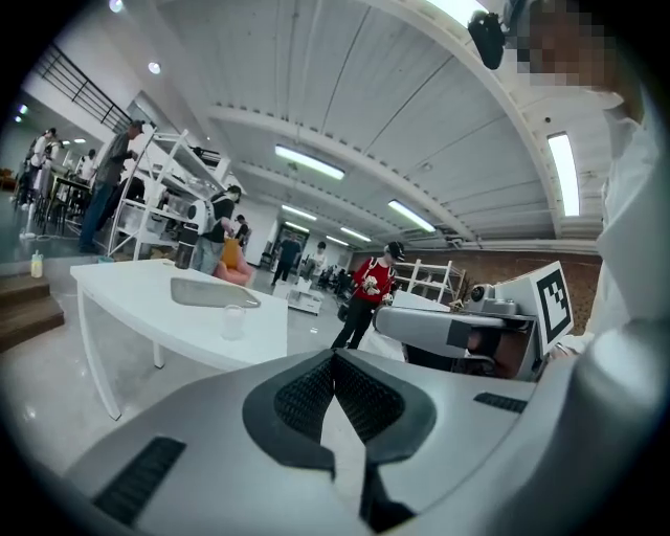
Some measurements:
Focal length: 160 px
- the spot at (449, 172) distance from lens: 1.82 m
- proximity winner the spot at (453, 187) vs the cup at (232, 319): the cup at (232, 319)
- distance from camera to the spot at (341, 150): 2.09 m
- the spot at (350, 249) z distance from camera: 5.54 m
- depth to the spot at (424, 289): 3.94 m
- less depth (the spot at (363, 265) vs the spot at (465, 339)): the spot at (465, 339)
